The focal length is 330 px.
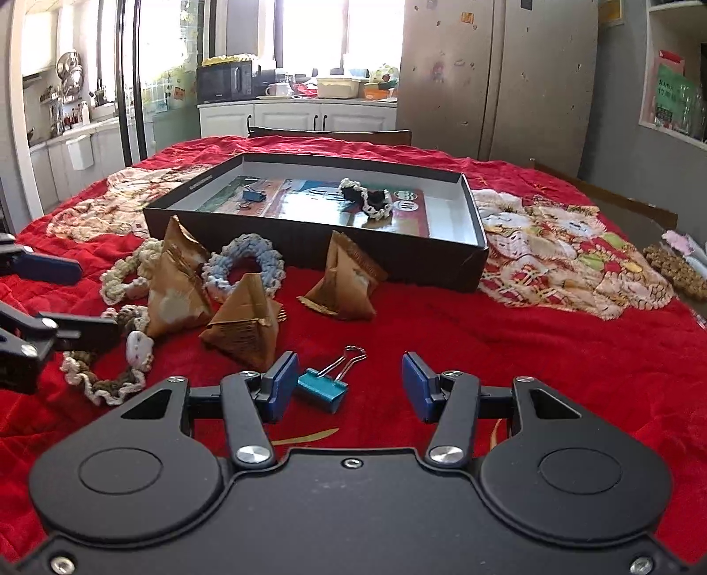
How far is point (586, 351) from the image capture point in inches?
7.62

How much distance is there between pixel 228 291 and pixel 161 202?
16.8 cm

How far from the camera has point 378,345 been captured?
0.661 feet

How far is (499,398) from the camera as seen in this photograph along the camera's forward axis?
83 mm

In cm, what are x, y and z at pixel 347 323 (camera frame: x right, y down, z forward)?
(-0.2, 3.0, 21.6)

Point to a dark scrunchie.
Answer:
(369,199)

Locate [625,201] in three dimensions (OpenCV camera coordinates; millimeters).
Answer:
(728, -204, 633)

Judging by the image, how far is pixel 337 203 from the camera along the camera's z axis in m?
0.376

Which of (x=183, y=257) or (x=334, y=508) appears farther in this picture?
(x=183, y=257)

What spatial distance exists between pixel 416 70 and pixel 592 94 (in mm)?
844

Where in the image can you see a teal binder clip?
(322, 387)

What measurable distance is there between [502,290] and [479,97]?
131.8cm

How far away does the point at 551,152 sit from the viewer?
123.4cm

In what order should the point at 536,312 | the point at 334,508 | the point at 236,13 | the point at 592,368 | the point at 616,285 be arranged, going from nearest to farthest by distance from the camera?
the point at 334,508 < the point at 592,368 < the point at 536,312 < the point at 616,285 < the point at 236,13

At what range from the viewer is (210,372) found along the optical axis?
0.172 m

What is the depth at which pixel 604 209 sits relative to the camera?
0.531 meters

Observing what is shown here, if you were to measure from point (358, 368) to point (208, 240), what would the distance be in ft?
0.603

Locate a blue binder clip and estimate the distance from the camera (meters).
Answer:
(252, 193), 0.372 meters

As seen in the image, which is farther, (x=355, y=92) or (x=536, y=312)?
(x=355, y=92)

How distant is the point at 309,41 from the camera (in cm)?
191.9

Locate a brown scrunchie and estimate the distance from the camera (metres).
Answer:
(105, 367), 0.163 metres

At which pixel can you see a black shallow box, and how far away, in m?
(309, 247), 0.259 m

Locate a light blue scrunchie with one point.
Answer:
(243,265)
